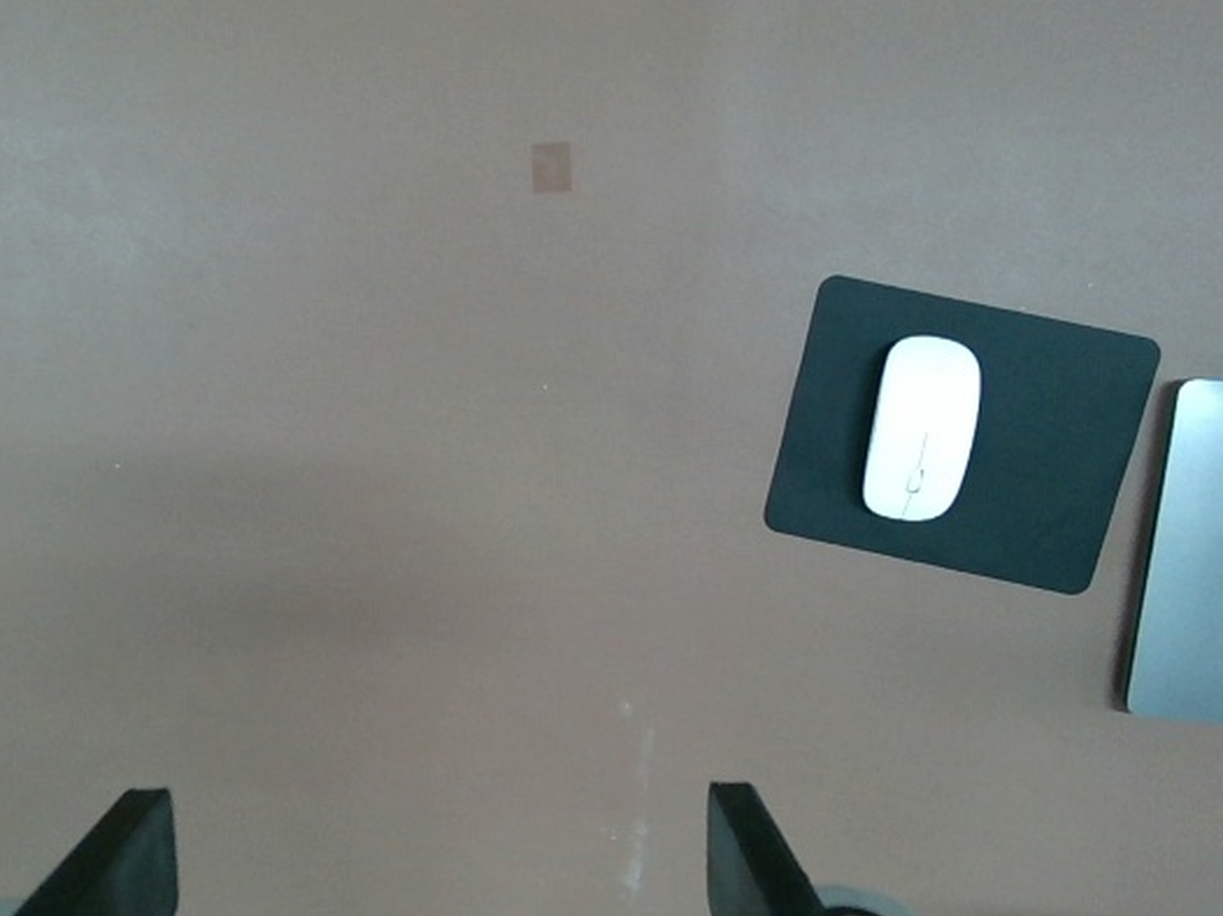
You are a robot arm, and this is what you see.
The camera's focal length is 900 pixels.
<question>Can I get the width of the mouse?</question>
<answer>Roughly 5.9 centimeters.</answer>
<question>What length does the mouse have?</question>
<answer>Best guess, 11.1 centimeters.</answer>
